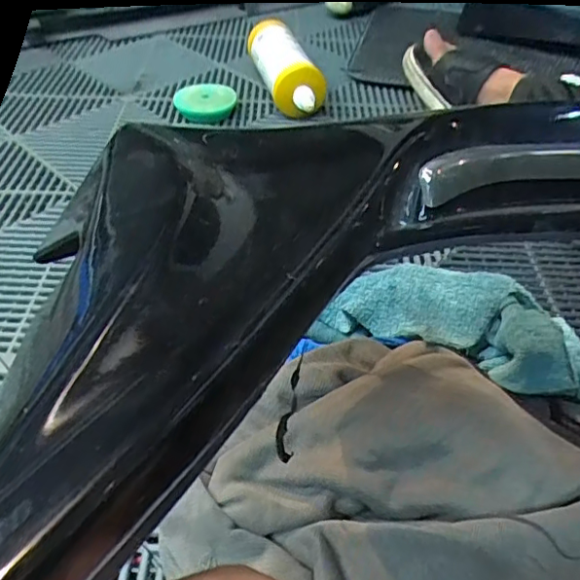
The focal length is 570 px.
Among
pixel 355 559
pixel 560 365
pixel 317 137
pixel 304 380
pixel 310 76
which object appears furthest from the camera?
pixel 310 76

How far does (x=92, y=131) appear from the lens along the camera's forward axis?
86.0 centimetres

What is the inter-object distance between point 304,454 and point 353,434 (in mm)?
41

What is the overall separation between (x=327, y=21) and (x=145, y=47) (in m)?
0.433

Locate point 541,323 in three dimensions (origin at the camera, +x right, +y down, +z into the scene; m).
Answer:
(0.202, 0.027, 0.454)

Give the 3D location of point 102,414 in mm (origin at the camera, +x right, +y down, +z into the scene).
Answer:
(-38, 25, 115)

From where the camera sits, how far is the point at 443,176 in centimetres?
23.3

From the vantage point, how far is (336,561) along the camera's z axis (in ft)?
1.249

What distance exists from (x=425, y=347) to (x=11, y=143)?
0.676 metres

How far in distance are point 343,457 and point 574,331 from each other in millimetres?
319

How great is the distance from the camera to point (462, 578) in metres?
0.360

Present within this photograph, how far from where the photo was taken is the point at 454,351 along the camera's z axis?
1.532 feet

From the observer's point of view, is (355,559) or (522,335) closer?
(355,559)

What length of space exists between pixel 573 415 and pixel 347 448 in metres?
0.220

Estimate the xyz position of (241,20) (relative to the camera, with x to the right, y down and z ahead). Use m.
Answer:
(-0.117, -0.655, 1.378)

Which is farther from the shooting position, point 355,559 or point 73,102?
point 73,102

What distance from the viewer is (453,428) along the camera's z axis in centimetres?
40.7

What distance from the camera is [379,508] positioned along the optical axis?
1.290 feet

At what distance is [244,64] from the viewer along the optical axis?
102.2 centimetres

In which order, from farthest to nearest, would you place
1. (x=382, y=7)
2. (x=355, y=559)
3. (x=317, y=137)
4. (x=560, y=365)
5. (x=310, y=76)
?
1. (x=382, y=7)
2. (x=310, y=76)
3. (x=560, y=365)
4. (x=355, y=559)
5. (x=317, y=137)

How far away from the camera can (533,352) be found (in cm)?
42.4

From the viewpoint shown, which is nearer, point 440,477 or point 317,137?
point 317,137

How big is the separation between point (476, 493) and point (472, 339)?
5.63 inches
